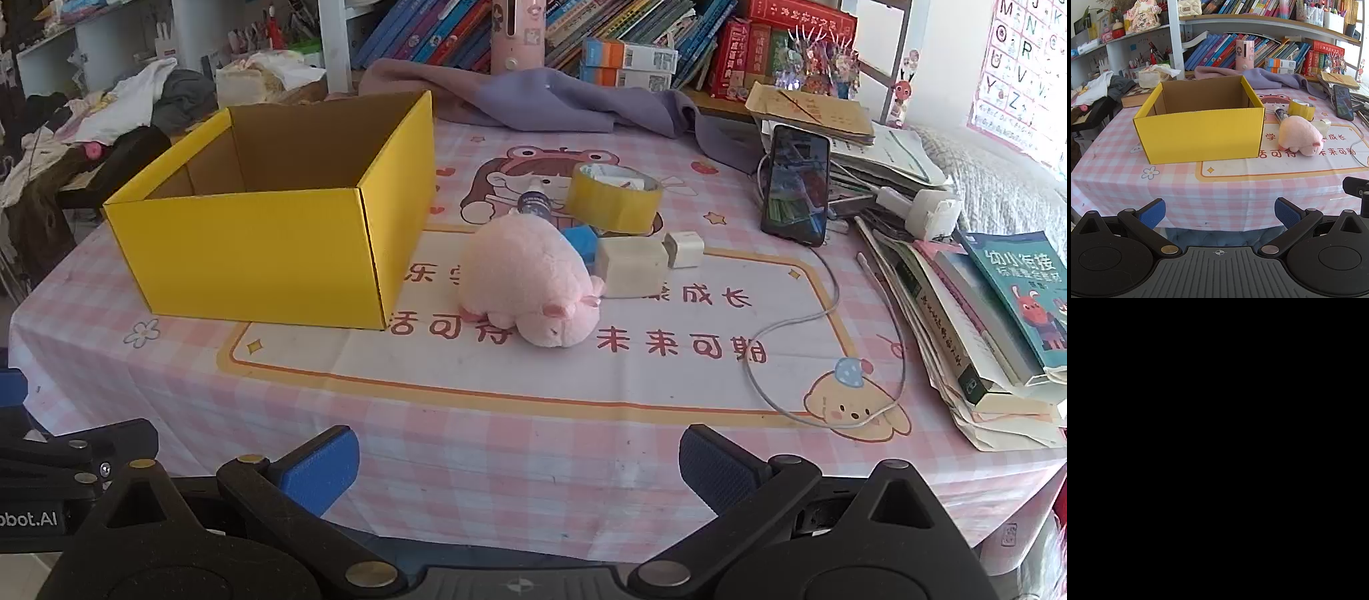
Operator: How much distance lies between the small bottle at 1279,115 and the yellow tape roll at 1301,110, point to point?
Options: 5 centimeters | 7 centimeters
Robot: 7 centimeters
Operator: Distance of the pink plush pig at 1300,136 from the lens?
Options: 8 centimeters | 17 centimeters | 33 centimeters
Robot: 33 centimeters
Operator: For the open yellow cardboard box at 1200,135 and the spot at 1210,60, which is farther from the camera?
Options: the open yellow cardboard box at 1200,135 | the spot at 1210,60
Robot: the spot at 1210,60
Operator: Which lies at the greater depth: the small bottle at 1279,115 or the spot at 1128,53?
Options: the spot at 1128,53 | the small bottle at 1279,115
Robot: the spot at 1128,53
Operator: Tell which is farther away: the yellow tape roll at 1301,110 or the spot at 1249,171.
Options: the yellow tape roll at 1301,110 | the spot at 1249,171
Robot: the yellow tape roll at 1301,110
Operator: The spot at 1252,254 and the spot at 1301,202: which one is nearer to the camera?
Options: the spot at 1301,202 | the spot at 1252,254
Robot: the spot at 1252,254
